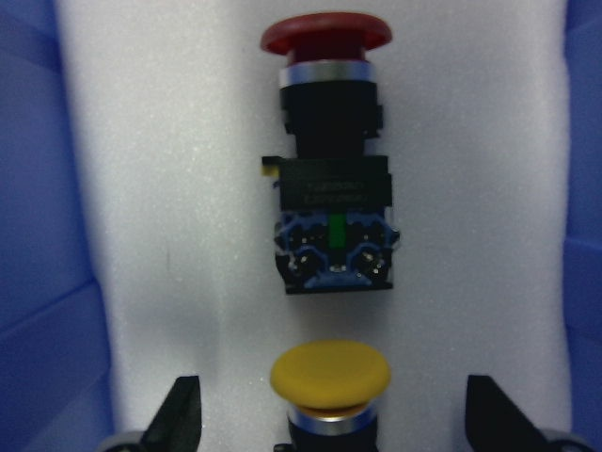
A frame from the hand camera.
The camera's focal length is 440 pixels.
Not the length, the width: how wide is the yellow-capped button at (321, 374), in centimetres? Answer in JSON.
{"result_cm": 3.9}
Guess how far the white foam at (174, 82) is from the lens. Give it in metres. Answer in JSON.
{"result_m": 0.149}
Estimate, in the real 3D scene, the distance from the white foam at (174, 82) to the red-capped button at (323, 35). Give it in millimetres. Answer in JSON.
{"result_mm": 58}
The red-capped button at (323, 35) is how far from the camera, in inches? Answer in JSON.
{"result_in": 4.6}
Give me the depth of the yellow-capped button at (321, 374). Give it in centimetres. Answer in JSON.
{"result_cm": 13.8}
